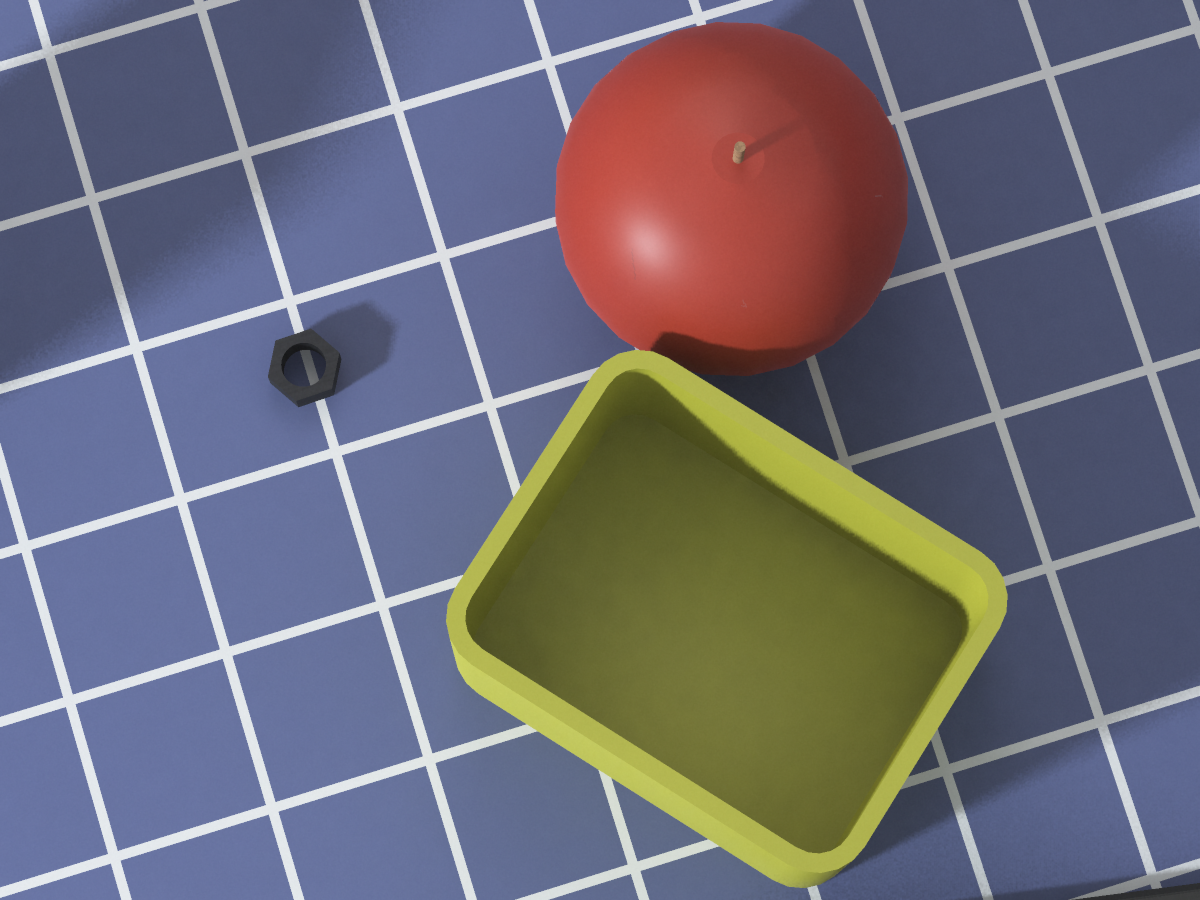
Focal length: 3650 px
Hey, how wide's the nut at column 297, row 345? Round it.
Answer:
0.02 m
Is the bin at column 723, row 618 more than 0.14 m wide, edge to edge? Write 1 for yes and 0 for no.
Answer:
0
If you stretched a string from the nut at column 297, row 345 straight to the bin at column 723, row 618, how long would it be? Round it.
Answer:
0.12 m
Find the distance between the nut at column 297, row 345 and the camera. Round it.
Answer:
0.90 m
